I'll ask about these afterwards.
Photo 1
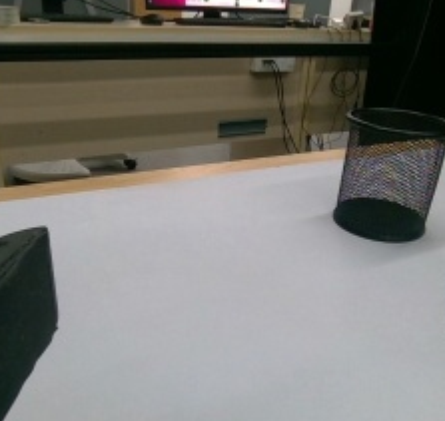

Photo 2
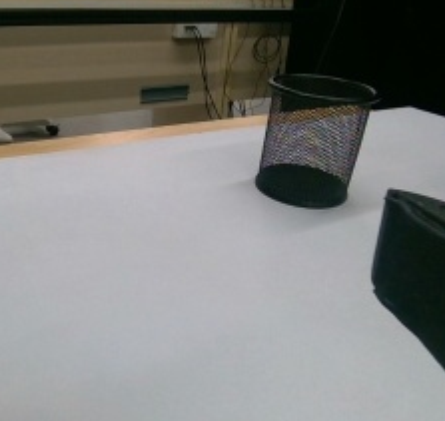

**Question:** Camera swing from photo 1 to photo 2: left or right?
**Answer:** right

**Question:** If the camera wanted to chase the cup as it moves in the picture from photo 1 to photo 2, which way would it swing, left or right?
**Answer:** left

